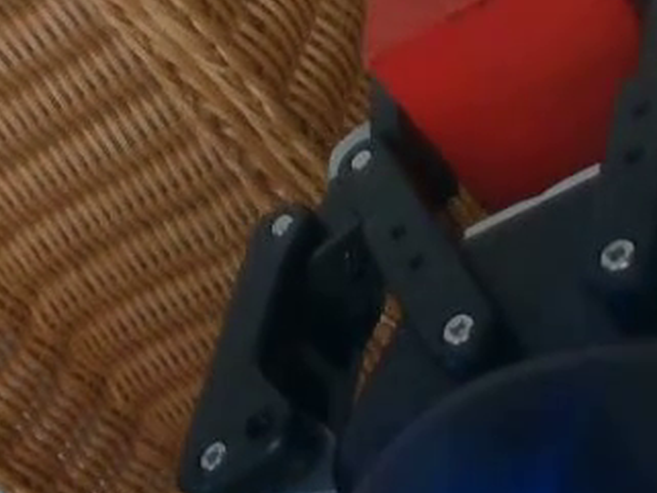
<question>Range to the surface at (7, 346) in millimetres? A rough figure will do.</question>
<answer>approx. 517 millimetres</answer>
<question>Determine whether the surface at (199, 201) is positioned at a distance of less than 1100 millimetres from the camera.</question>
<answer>yes</answer>
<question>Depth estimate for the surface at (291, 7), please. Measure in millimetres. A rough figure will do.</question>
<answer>approx. 385 millimetres</answer>
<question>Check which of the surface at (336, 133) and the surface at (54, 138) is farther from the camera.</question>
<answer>the surface at (54, 138)</answer>
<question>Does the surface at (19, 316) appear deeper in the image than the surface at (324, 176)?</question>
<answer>yes</answer>
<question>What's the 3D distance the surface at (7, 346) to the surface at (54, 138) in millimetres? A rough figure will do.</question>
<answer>approx. 101 millimetres</answer>
